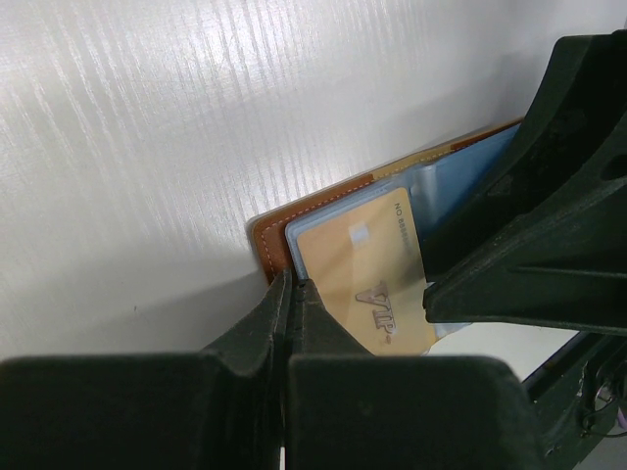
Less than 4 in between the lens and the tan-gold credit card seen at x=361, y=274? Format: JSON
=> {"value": false}
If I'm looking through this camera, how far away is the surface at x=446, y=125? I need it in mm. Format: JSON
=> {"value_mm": 180}
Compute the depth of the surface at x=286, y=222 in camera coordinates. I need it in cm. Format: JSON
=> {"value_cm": 14.4}
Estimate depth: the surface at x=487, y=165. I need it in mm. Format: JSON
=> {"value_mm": 179}
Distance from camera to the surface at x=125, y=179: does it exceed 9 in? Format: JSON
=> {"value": false}
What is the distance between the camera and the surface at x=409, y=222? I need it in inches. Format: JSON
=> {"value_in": 6.6}
